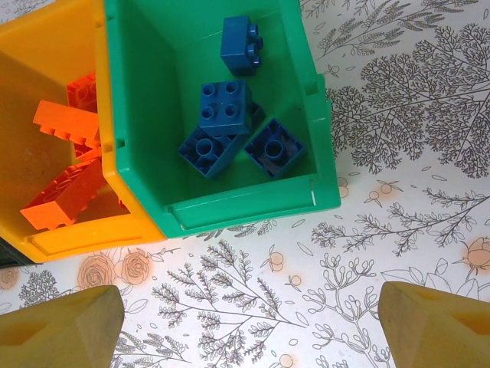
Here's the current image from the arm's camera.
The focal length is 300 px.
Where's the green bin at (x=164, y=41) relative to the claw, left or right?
left
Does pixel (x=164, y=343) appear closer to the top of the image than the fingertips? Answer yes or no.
no
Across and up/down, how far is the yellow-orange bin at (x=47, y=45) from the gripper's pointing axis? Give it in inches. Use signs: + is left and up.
6.3, 2.8
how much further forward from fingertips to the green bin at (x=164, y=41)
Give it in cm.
20.5
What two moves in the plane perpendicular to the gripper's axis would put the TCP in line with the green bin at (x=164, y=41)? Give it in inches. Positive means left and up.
2.7, 2.9
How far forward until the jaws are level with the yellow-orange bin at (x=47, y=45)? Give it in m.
0.192
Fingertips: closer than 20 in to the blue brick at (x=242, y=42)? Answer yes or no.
yes
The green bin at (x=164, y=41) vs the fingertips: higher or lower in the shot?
higher
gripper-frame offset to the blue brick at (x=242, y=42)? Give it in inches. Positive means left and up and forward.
0.1, 2.9, 6.5
